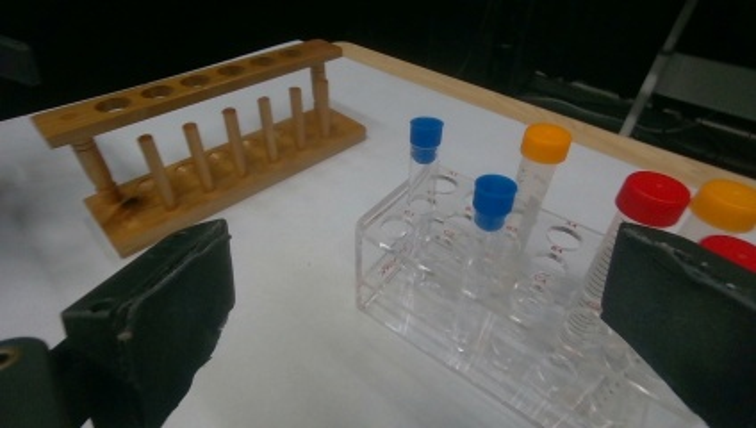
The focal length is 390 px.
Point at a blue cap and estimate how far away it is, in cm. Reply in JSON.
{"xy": [494, 186], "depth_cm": 15.4}
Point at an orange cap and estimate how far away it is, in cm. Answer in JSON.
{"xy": [723, 204], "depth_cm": 14.3}
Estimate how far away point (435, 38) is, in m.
1.531
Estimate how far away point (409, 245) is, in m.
0.194
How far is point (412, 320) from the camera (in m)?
0.222
